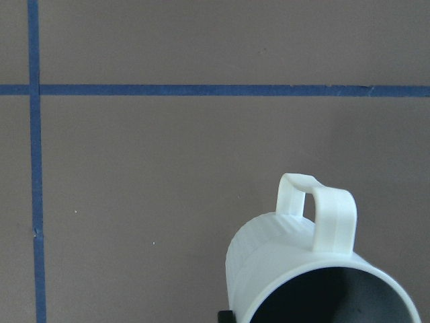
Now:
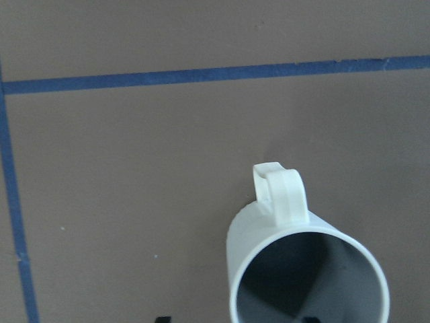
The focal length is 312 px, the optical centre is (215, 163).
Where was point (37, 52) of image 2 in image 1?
[71, 60]
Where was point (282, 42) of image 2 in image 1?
[281, 66]
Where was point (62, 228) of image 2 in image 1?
[79, 212]
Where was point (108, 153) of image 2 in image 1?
[123, 150]
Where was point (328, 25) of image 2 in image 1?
[322, 54]
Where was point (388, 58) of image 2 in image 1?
[372, 86]
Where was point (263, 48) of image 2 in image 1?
[264, 70]
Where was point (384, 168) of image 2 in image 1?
[365, 183]
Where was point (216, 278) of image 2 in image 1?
[208, 268]
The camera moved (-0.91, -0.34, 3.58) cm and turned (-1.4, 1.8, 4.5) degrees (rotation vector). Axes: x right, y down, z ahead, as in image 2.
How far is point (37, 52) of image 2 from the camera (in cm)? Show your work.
Match in image 1: (71, 60)
Lens distortion: small
Without the rotation = (71, 60) rotated by (1.4, -1.8, -4.5) degrees = (50, 62)
Shift in x = 50 - 37 = 13 px
Pixels from centre = 50 - 215 = -165 px
Depth = (focal length · move right - pixels from centre · move ahead) / shift = (312 · (-0.91) - (-165) · 3.58) / 13 = (-283.92 - (-590.7)) / 13 = 306.78 / 13 = 23.6 cm
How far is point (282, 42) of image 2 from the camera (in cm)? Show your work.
Match in image 1: (281, 66)
Lens distortion: small
Without the rotation = (281, 66) rotated by (1.4, -1.8, -4.5) degrees = (263, 54)
Shift in x = 263 - 282 = -19 px
Pixels from centre = 263 - 215 = 48 px
Depth = (focal length · move right - pixels from centre · move ahead) / shift = (312 · (-0.91) - 48 · 3.58) / (-19) = (-283.92 - 171.84) / (-19) = -455.76 / (-19) = 24.0 cm
